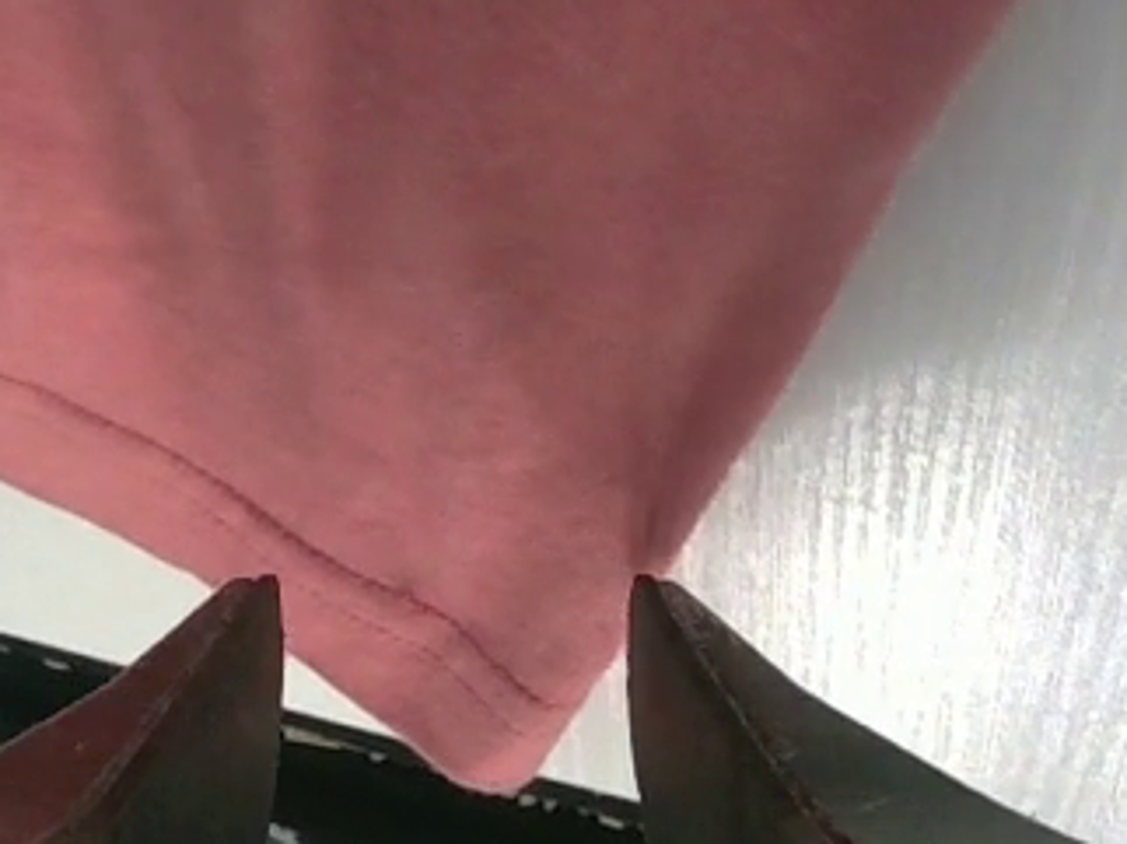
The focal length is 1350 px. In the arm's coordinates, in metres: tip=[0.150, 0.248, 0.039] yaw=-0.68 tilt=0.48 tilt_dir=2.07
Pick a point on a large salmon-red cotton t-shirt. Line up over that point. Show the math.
Large salmon-red cotton t-shirt: pixel (313, 78)
Going straight down, the gripper lands at: (512, 529)
Gap right in the picture: about -0.024 m
Gap up in the picture: about 0.052 m
Picture right, in the arm's axes = (cos(yaw), sin(yaw)) = (cos(-0.68), sin(-0.68)) = (0.778, -0.629)
Picture up, in the arm's axes = (-sin(yaw), cos(yaw)) = (0.629, 0.778)
Move = gap right * picture right + gap up * picture up = -0.024 * (0.778, -0.629) + 0.052 * (0.629, 0.778) = (0.014, 0.056) m
Goal = tip + move = (0.150, 0.248) + (0.014, 0.056) = (0.164, 0.304) m
Distance to move = sqrt(0.014^2 + 0.056^2) = 0.058 m
Lined up before moving (within 0.02 m)? 0.058 >= 0.02, so no
